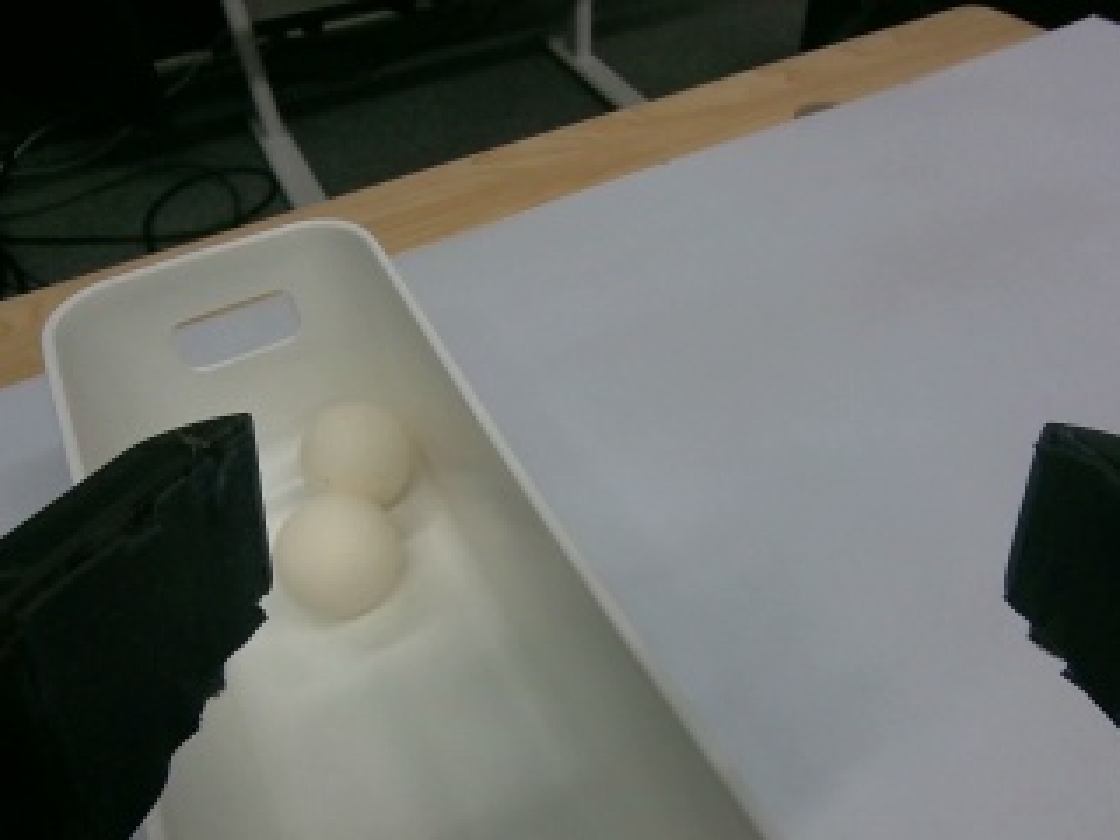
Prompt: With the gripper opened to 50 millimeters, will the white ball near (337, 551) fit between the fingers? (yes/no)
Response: Yes

